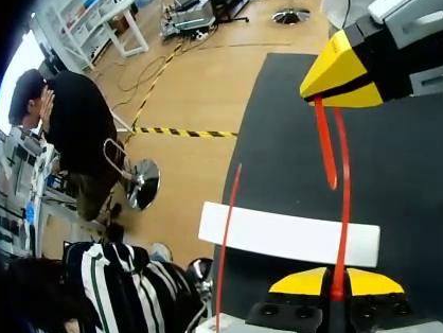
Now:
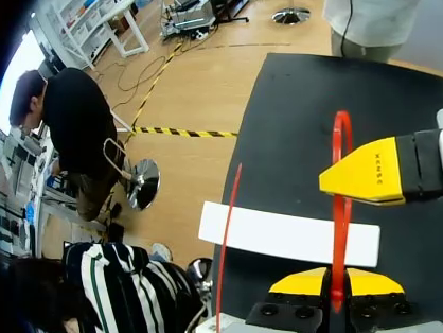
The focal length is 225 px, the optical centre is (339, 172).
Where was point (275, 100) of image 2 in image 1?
[274, 100]
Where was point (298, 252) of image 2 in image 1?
[297, 253]
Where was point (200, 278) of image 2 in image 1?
[200, 278]
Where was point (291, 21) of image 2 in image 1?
[291, 21]
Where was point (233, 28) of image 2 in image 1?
[233, 28]
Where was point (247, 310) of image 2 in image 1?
[247, 310]
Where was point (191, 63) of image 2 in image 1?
[191, 63]
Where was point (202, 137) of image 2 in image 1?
[203, 137]
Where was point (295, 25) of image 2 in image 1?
[295, 26]
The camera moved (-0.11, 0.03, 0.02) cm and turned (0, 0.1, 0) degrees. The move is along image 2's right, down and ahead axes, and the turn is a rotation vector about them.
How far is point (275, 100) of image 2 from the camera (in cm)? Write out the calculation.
In image 1: (274, 100)
Lens distortion: too large to triangulate
Depth by eye ≈ 51.6 cm
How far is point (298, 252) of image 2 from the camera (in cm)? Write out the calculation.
In image 1: (297, 253)
Lens distortion: too large to triangulate
Depth by eye ≈ 30.2 cm
